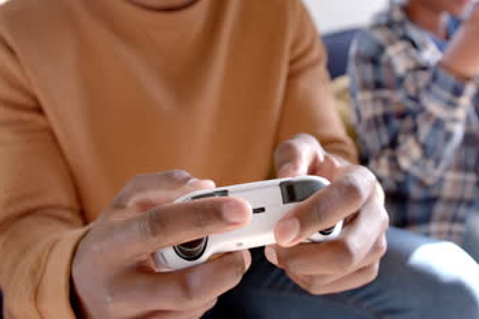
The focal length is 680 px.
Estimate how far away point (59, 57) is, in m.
0.719
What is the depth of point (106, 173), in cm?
74.2
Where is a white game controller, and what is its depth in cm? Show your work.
Position in the image: (257, 228)
Edges: (154, 260), (328, 183)
Span in pixels = sqrt((328 - 154)^2 + (260 - 183)^2) = 190 px
True span ≈ 14.5 cm
Depth = focal length * true span / span in pixels = 680 * 14.5 / 190 = 51.9 cm
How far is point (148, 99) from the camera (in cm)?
74.6
